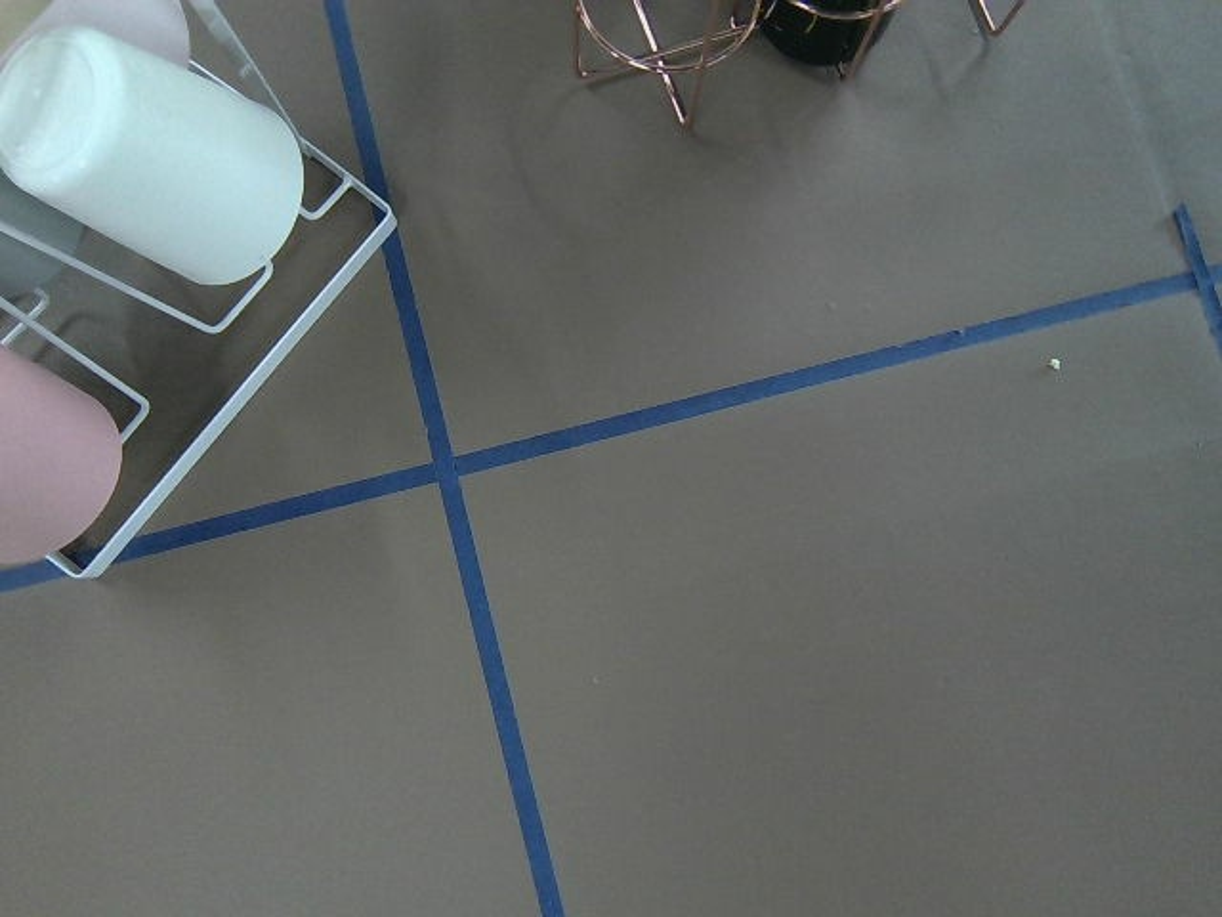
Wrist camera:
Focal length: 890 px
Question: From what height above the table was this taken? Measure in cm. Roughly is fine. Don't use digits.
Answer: Forty-three centimetres.

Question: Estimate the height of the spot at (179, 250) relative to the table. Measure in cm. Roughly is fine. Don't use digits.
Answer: Ten centimetres.

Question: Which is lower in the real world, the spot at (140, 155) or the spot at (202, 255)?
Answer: The spot at (202, 255).

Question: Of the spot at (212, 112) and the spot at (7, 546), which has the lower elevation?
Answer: The spot at (7, 546).

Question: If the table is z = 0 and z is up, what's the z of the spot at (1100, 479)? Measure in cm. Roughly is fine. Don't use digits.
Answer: Zero centimetres.

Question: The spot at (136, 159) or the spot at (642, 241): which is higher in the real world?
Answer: The spot at (136, 159).

